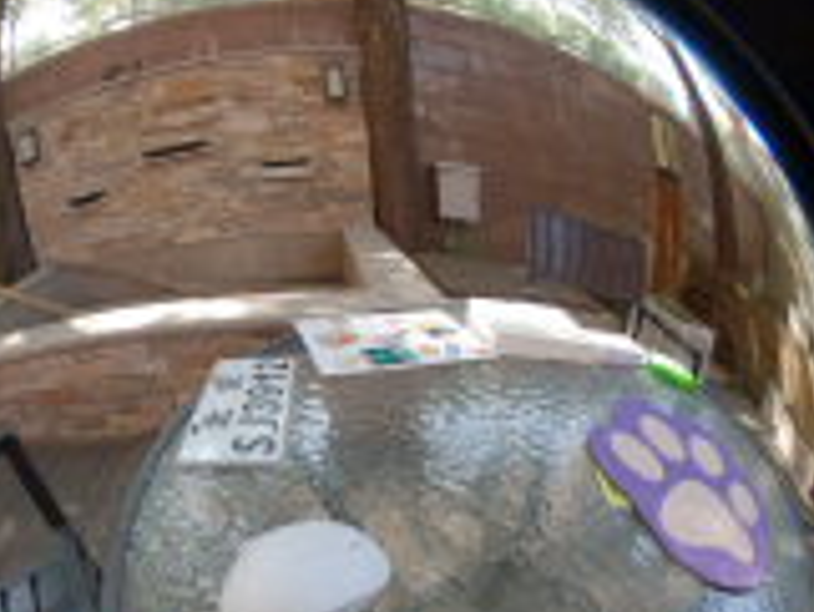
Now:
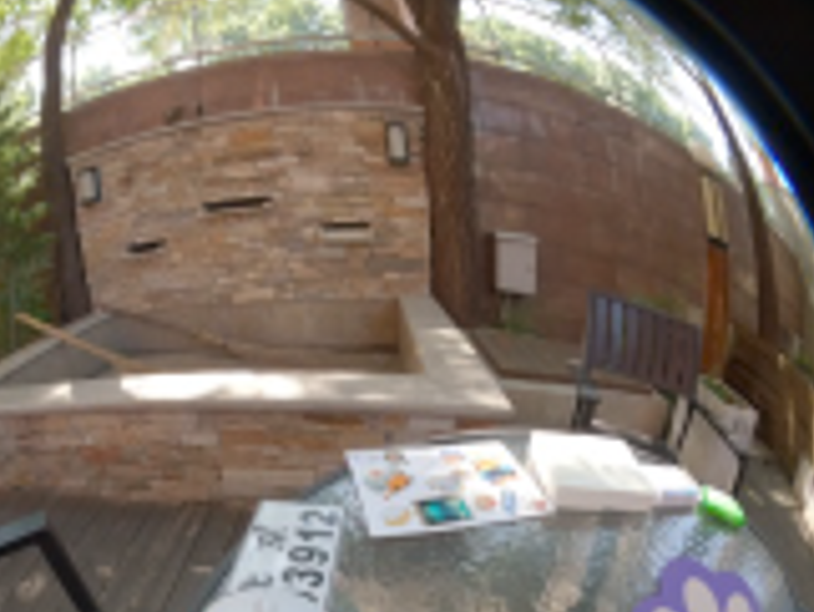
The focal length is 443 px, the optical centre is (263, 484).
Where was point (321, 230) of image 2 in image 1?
[260, 168]
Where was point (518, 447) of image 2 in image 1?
[457, 313]
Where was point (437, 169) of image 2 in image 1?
[376, 105]
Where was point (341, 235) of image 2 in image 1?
[280, 172]
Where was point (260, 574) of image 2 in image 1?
[220, 409]
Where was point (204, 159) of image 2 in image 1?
[142, 110]
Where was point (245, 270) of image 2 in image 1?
[186, 212]
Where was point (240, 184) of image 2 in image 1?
[178, 131]
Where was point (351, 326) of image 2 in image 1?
[295, 258]
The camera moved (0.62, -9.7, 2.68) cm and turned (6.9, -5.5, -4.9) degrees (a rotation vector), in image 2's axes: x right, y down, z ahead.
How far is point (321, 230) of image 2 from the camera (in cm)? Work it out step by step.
Match in image 1: (260, 168)
Lens distortion: too large to triangulate
Depth ≈ 261.2 cm
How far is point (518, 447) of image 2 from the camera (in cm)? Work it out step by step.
Match in image 1: (457, 313)
Lens distortion: too large to triangulate
Depth ≈ 50.3 cm
